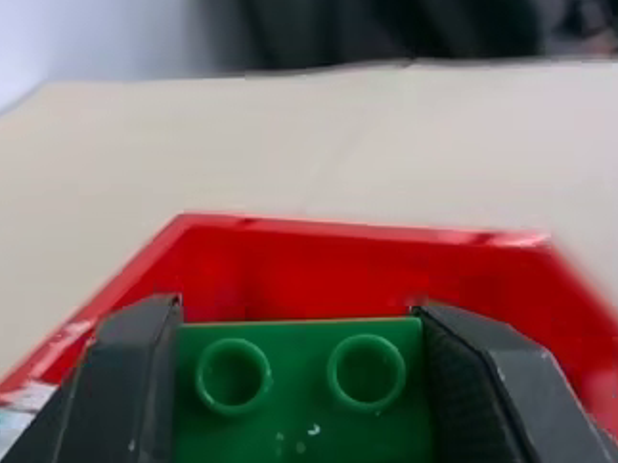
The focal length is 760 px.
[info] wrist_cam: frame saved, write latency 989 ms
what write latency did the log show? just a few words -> 989 ms
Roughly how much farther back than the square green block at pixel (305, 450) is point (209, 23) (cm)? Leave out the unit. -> 82.0
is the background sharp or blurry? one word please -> blurry
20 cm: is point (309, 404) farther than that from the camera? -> No
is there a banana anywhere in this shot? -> no, there's no banana in view.
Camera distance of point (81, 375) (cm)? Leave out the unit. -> 7.2
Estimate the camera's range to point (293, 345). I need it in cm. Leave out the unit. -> 8.8
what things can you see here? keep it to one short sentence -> a green piece with two round rings, dark gripper fingers, a red container and a pale tabletop.
